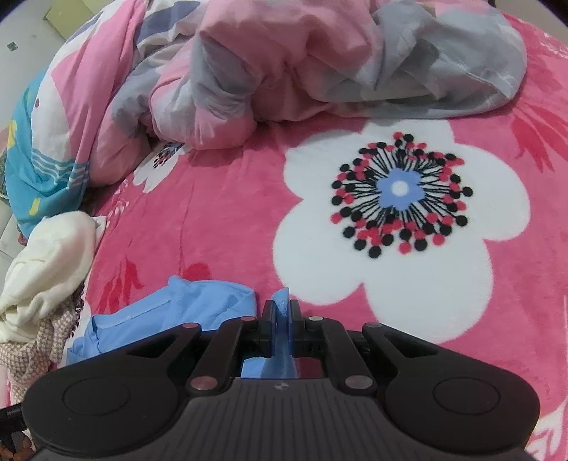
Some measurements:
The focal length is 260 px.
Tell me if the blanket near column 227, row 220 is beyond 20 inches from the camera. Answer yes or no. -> No
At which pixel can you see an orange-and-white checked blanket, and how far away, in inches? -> Not in the image
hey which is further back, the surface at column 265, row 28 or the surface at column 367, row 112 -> surface at column 367, row 112
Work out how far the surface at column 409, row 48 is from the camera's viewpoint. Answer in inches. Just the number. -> 6.6
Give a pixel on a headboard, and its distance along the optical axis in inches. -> Not in frame
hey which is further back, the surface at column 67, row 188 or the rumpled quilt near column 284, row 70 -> surface at column 67, row 188
